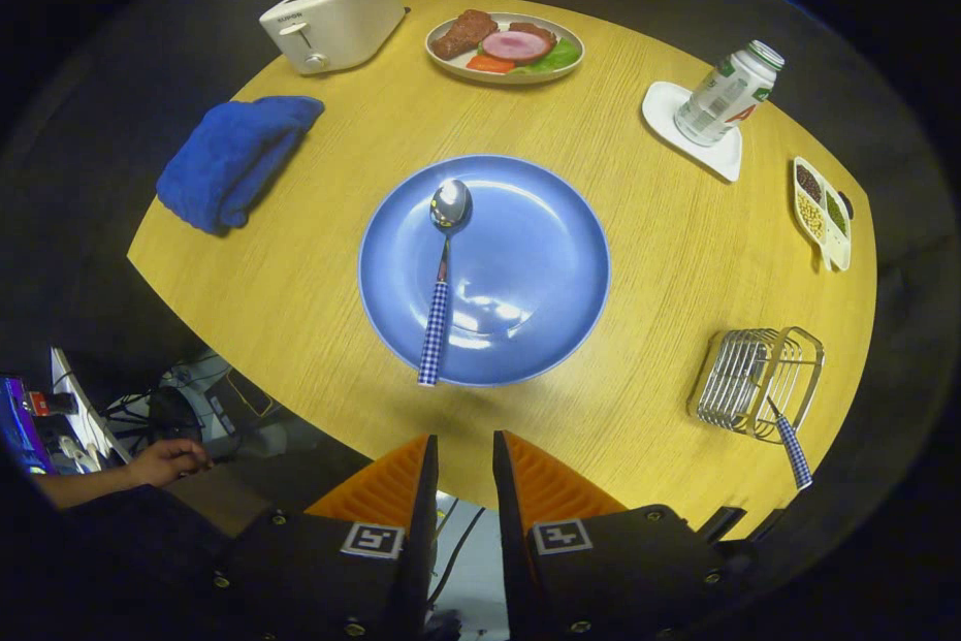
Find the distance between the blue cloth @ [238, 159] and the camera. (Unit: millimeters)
Approx. 251 mm.
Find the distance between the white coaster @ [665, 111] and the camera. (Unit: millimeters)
Approx. 288 mm.
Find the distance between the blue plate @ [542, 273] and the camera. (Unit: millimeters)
Approx. 277 mm.
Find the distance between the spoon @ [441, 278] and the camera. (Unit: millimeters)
Approx. 271 mm.
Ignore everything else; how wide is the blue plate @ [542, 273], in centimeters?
Approx. 20.5 cm.
